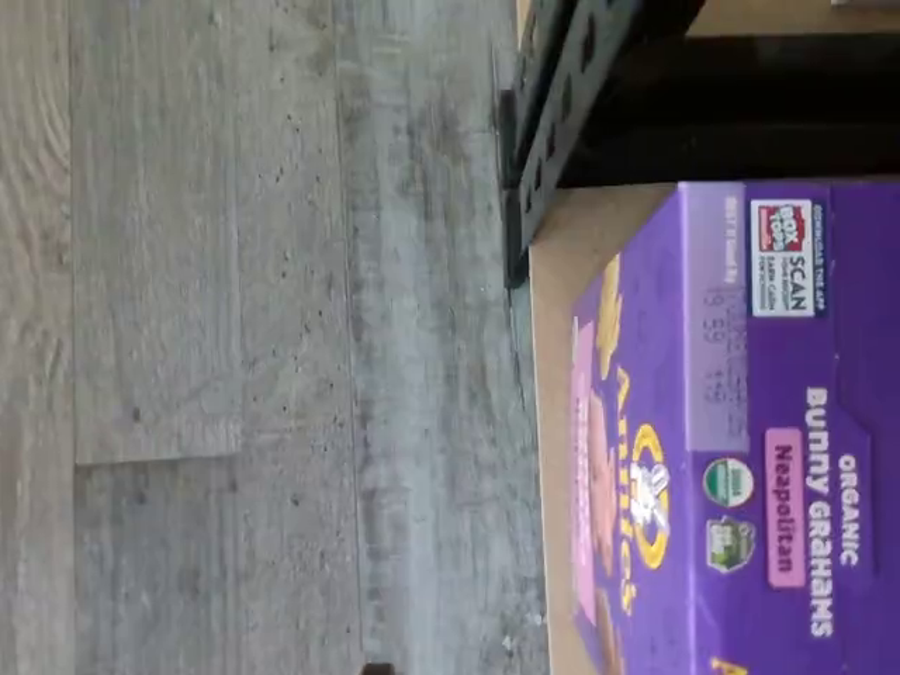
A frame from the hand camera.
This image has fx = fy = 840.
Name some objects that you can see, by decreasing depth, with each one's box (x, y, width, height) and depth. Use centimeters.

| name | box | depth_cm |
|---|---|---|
| black metal shelf | [499, 0, 401, 285] | 37.5 |
| purple cracker box | [571, 183, 329, 492] | 17.6 |

